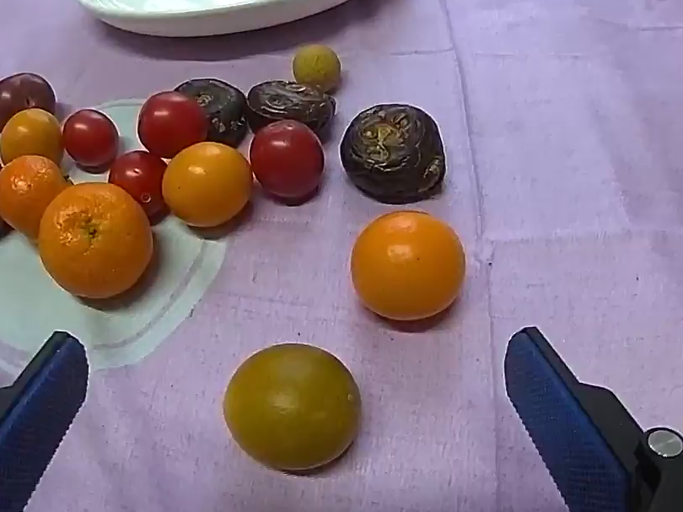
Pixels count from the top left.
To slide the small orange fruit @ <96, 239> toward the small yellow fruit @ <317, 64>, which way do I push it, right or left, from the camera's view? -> Right.
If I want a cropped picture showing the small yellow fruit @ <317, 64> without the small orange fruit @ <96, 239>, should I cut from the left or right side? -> Left.
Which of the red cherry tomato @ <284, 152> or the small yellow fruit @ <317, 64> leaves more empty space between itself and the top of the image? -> The red cherry tomato.
